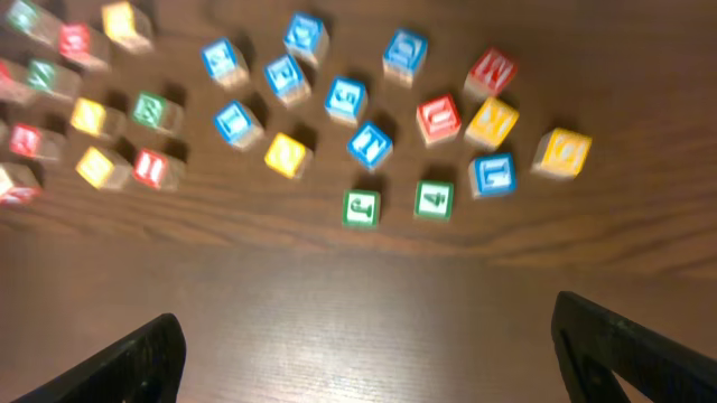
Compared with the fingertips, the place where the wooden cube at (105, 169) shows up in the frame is higher.
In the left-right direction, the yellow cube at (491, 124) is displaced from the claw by 11.4 cm to the right.
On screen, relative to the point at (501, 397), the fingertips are higher.
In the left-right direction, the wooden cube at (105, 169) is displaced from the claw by 24.9 cm to the left.
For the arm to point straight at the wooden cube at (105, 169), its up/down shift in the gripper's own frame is 5.0 cm down.
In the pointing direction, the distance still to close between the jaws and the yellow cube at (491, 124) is 23.5 cm.
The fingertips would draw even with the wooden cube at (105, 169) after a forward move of 26.4 cm.
